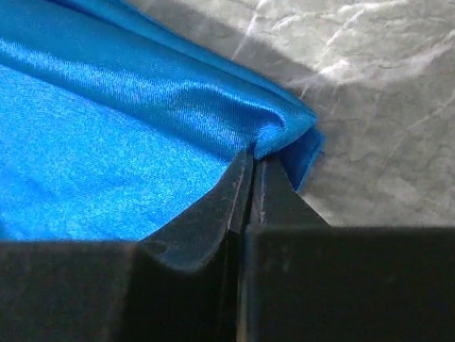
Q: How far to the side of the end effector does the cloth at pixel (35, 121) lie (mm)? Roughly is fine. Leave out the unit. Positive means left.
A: +96
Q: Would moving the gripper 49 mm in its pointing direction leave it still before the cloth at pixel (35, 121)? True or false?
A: false
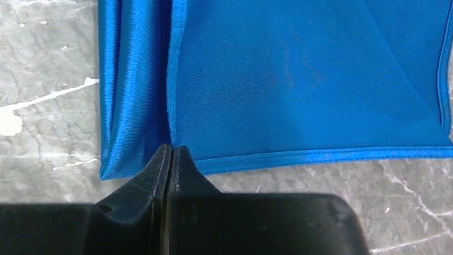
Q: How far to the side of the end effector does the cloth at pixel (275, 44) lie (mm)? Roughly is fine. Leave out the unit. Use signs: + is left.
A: -56
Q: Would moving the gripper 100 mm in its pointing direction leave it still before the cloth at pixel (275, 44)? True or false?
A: false
